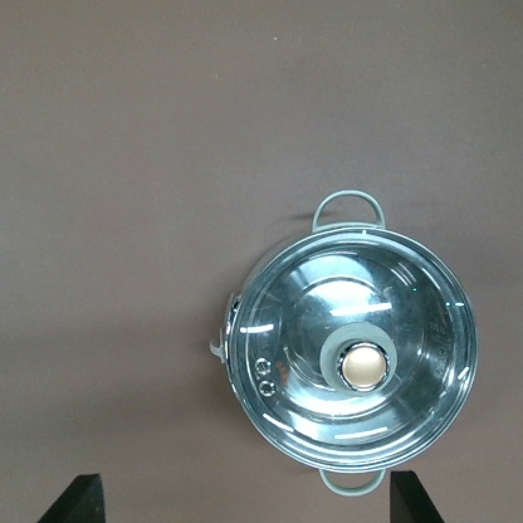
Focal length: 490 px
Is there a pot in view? yes
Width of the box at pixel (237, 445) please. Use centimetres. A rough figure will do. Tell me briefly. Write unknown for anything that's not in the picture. unknown
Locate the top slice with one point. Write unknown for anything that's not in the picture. unknown
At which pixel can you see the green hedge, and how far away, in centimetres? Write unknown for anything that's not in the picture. unknown
